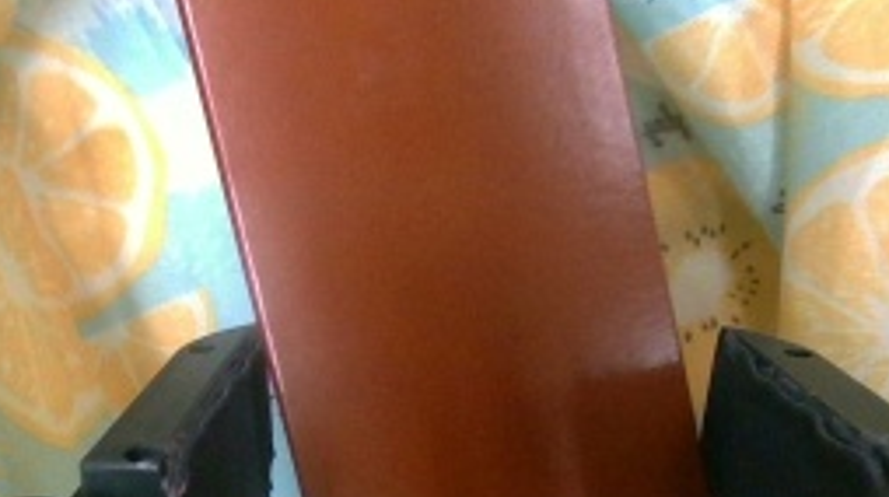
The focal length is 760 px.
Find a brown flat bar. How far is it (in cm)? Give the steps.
Pixel: (460, 330)
Endpoints: (277, 386), (667, 301)
Size in the image = sqrt((667 - 277)**2 + (386 - 301)**2) = 399 px
Actual size ~ 4.6 cm
Depth = focal length * actual size / size in the image = 760 * 4.6 / 399 = 8.8 cm
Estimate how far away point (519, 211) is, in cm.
8.6
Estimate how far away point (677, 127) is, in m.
0.144
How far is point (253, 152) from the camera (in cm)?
8.4
